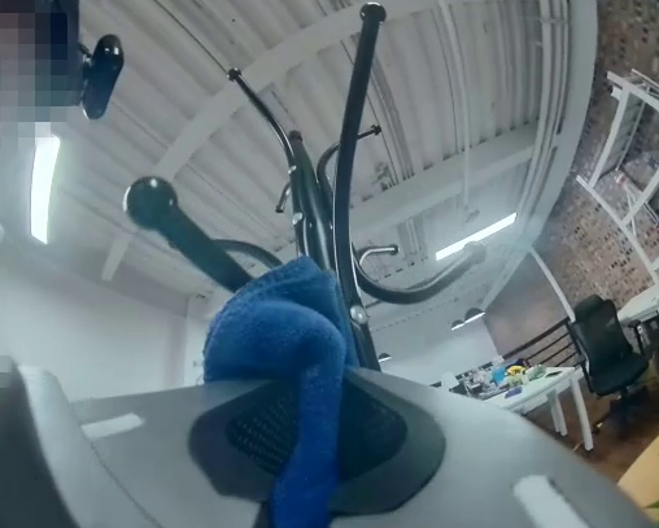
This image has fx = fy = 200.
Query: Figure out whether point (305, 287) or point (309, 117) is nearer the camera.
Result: point (305, 287)
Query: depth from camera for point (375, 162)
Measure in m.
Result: 1.76 m
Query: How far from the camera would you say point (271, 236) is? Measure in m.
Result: 2.28 m
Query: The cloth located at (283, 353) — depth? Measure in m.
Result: 0.08 m
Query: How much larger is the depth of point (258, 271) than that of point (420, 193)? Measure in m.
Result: 0.75 m
